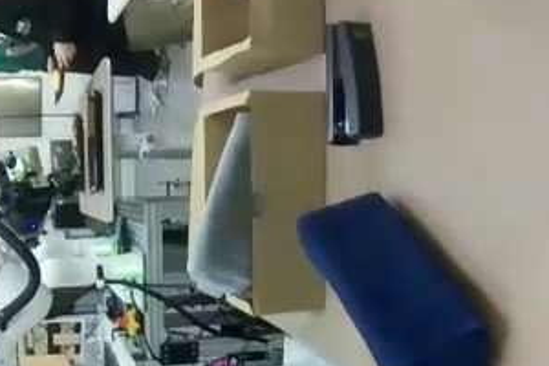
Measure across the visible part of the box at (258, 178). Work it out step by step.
Actual size ≈ 23.3 cm
Endpoints: (257, 313), (259, 92)
Size in pixels = √((259 − 257)² + (313 − 92)²) = 221 px
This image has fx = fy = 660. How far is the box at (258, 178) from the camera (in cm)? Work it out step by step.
Distance from the camera = focal length × actual size / size in pixels = 660 × 23.3 / 221 = 69.6 cm
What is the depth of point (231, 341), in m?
2.710
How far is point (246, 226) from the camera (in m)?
0.727
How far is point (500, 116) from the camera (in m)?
0.424
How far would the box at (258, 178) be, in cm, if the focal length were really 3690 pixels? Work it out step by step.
Distance from the camera = focal length × actual size / size in pixels = 3690 × 23.3 / 221 = 389.0 cm
